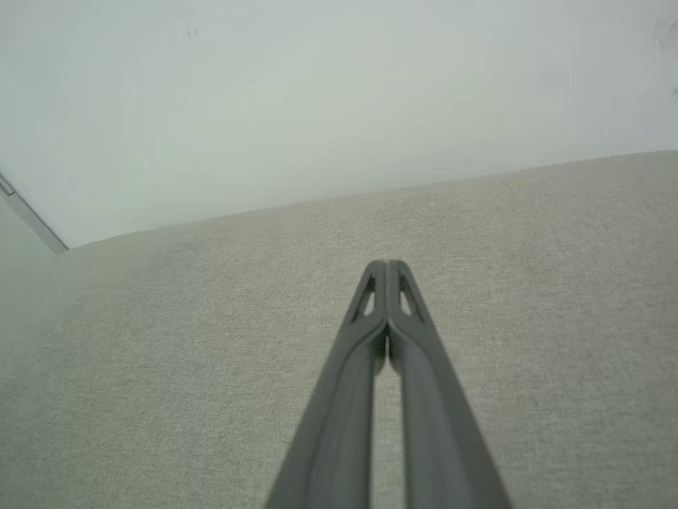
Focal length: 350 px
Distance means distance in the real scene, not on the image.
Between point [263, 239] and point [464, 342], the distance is 12 in.
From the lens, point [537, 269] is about 10 in away.
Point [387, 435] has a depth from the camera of 8 in.
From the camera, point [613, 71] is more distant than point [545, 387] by 10 in.
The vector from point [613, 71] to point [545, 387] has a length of 21 in.
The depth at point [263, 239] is 18 in.
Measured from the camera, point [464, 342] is 9 in away.
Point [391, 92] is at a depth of 22 in.
